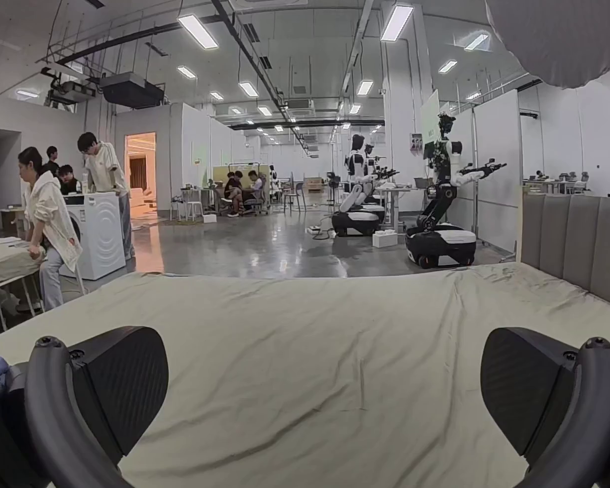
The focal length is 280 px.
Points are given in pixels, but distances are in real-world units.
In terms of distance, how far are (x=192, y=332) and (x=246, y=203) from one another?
21.488ft

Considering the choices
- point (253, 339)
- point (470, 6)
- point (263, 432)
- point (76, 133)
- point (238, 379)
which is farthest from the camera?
point (76, 133)

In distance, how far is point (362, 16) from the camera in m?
4.30

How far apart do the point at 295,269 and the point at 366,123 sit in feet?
20.52

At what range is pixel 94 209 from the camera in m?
2.29

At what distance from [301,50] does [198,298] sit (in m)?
8.67

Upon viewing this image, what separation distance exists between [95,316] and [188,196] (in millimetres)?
6402

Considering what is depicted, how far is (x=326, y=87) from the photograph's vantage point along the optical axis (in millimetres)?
8242

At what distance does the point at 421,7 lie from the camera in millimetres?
4873

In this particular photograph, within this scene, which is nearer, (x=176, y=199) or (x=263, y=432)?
(x=263, y=432)

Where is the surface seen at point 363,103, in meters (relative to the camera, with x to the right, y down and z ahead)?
(1.791, -4.266, 7.789)

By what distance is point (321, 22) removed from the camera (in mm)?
5910

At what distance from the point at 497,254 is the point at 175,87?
9672 millimetres

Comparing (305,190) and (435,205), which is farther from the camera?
(305,190)

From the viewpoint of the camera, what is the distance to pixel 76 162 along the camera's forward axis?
5.97 meters

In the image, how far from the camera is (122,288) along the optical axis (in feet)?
3.55

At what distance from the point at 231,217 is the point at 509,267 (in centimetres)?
644.9

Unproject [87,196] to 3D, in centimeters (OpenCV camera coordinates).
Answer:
(-208.1, -35.6, 218.0)

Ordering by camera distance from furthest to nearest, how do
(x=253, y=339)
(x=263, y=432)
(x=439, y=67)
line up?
(x=439, y=67)
(x=253, y=339)
(x=263, y=432)

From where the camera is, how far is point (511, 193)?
2.43 m

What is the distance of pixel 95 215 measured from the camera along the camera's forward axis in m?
2.32

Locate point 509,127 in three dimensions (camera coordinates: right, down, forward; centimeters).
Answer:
(213.4, -114.0, 225.0)

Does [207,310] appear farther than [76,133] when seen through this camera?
No
